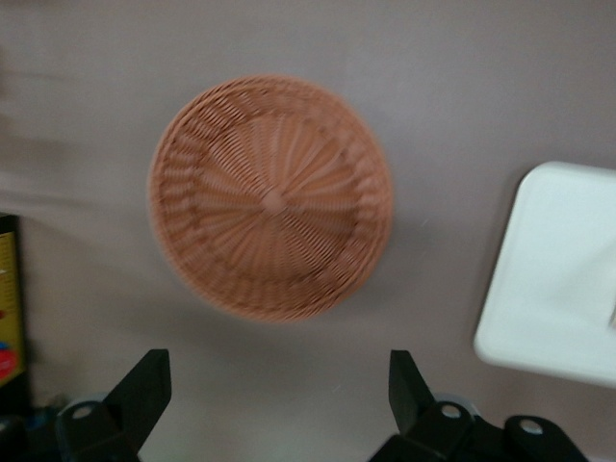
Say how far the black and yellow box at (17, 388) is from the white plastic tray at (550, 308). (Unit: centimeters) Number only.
80.6
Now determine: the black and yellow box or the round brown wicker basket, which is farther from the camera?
black and yellow box
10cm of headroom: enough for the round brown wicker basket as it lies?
yes
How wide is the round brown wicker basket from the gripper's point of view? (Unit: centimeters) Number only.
29.1
